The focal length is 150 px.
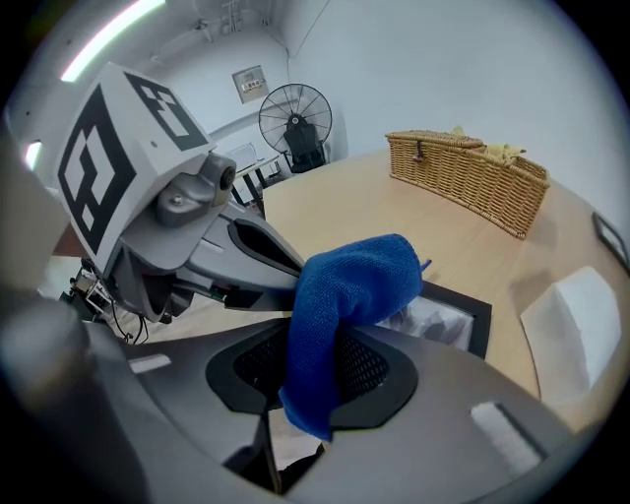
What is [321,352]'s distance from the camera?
0.237ft

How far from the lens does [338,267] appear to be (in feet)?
0.306

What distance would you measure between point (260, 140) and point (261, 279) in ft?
9.814

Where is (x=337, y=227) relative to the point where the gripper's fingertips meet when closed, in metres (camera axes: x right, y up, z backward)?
(0.040, 0.084, -0.123)

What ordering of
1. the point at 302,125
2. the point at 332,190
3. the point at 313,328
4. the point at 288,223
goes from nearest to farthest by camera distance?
the point at 313,328, the point at 288,223, the point at 332,190, the point at 302,125

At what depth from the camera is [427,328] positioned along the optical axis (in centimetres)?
9.1

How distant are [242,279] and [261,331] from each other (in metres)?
0.031

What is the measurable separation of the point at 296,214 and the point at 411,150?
0.262 metres

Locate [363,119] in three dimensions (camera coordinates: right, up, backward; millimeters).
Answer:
(448, 1212, -1110)

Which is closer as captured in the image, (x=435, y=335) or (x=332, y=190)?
(x=435, y=335)

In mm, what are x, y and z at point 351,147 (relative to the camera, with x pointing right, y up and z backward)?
(420, 1187, -1532)

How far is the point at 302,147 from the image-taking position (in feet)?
5.806

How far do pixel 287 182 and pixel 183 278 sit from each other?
1.632ft

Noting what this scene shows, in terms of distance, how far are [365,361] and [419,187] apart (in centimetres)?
32.1

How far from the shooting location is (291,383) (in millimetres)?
70

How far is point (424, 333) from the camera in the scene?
9.0cm

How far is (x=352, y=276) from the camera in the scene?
0.094 metres

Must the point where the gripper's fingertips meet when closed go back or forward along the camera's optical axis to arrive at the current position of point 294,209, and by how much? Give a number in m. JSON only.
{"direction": "forward", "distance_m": 0.212}

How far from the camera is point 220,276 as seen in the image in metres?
0.065

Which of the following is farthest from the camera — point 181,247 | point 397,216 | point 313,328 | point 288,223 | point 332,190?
point 332,190

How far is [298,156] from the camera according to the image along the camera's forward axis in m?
1.986

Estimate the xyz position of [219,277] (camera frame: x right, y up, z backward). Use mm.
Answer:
(-47, -14, -64)

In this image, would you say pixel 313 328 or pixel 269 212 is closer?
pixel 313 328

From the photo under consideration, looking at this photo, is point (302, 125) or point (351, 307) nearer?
point (351, 307)

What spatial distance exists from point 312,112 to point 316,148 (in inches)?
18.83

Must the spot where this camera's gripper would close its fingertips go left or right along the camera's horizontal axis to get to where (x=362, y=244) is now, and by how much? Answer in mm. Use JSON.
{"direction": "right", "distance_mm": 40}

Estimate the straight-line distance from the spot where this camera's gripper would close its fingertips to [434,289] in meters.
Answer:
0.114
